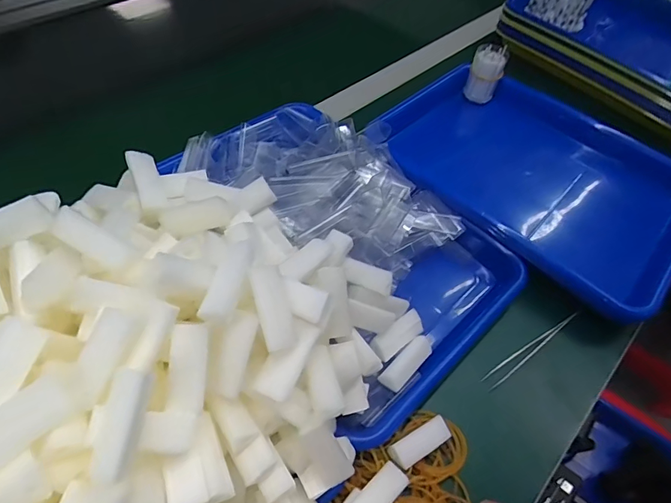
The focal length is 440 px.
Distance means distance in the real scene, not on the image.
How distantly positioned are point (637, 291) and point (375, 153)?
0.297 metres

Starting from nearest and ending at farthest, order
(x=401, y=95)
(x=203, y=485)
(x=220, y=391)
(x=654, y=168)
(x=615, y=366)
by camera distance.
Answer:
1. (x=203, y=485)
2. (x=220, y=391)
3. (x=615, y=366)
4. (x=654, y=168)
5. (x=401, y=95)

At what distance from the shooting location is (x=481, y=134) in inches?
25.15

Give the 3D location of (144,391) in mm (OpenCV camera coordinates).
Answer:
(-84, 62, 195)

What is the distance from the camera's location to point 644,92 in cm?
62.9

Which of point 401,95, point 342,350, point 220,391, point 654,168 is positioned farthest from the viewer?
point 401,95

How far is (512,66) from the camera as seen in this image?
74.5cm

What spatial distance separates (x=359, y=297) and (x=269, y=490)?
136 millimetres

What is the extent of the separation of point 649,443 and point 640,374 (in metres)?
0.606

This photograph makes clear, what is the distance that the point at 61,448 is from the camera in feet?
0.636

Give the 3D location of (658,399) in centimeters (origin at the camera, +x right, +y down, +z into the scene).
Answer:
(82.8, 37.9, 113.2)

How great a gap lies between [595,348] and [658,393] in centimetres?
96.9

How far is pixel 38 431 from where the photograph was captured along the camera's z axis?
0.627ft

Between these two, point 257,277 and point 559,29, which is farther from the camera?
point 559,29

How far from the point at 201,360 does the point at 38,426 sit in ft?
0.236

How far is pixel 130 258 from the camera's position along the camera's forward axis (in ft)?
0.824

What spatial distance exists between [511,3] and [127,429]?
0.774 meters

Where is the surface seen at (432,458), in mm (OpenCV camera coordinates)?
(73, 156, 332)

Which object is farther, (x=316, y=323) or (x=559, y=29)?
(x=559, y=29)

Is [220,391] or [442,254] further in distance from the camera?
[442,254]

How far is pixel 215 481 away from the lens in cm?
21.7

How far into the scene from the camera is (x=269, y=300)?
0.236 m

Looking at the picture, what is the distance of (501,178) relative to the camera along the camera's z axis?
25.94 inches
